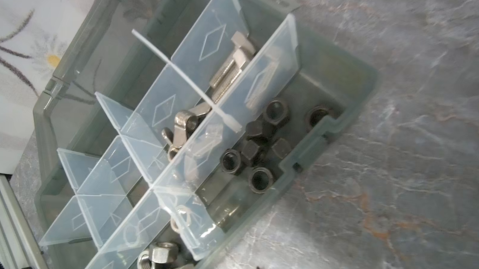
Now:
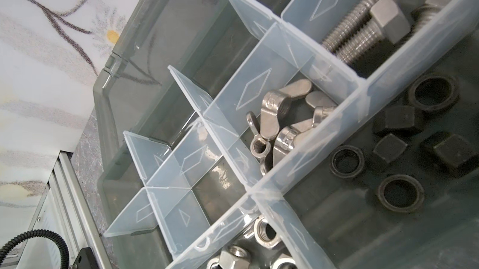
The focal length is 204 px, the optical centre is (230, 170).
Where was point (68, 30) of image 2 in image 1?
[4, 55]
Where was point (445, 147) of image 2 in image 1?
[276, 146]
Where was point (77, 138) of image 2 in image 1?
[17, 160]
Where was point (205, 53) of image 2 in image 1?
[130, 81]
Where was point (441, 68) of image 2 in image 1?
[284, 95]
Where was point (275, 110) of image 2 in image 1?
[183, 126]
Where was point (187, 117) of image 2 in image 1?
hidden
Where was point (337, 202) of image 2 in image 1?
[230, 192]
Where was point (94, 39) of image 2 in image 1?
[34, 63]
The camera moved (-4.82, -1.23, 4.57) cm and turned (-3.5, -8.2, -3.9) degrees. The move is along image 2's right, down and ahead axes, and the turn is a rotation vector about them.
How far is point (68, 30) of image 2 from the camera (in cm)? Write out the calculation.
Match in image 1: (4, 55)
Lens distortion: small, but non-square pixels can throw off triangulation
Estimated depth ≈ 32.3 cm
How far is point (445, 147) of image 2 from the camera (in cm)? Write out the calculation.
Match in image 1: (276, 146)
Lens distortion: small
With the camera's turn undone = (276, 146) rotated by (3.5, 8.2, 3.9) degrees = (311, 136)
Disparity in x = 311 - 445 = -134 px
Pixels from centre = 311 - 230 = 81 px
Depth = (focal length × move right - pixels from centre × move ahead) / disparity = (204 × (-4.82) - 81 × 4.57) / (-134) = (-983.28 - 370.17) / (-134) = -1353.45 / (-134) = 10.1 cm
